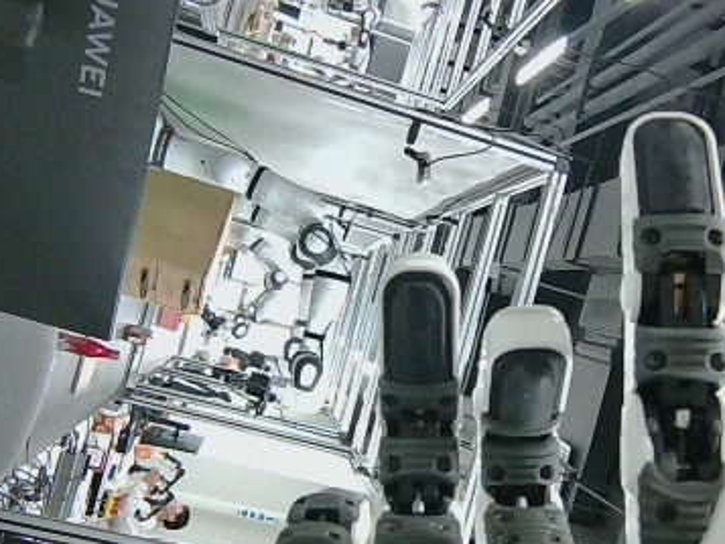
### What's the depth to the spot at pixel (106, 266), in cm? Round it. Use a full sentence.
The spot at pixel (106, 266) lies at roughly 82 centimetres from the camera.

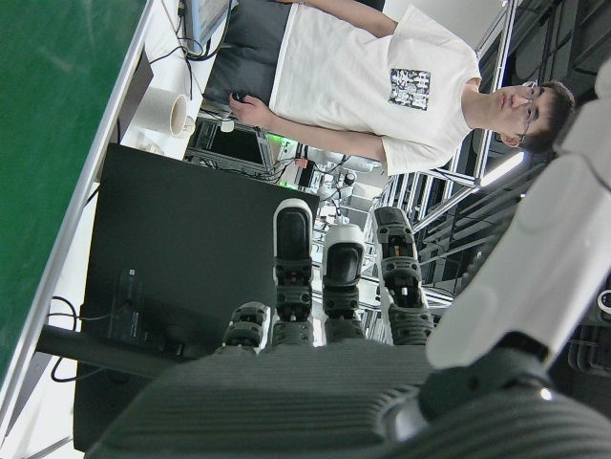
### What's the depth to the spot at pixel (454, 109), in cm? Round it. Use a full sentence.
The spot at pixel (454, 109) lies at roughly 142 centimetres from the camera.

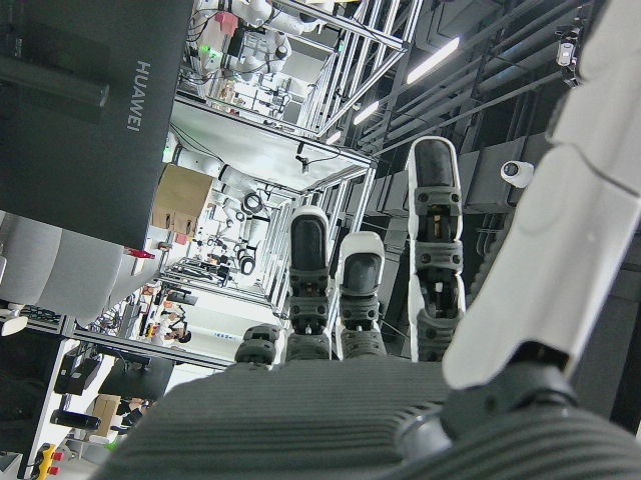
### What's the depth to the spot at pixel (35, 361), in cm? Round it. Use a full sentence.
The spot at pixel (35, 361) lies at roughly 203 centimetres from the camera.

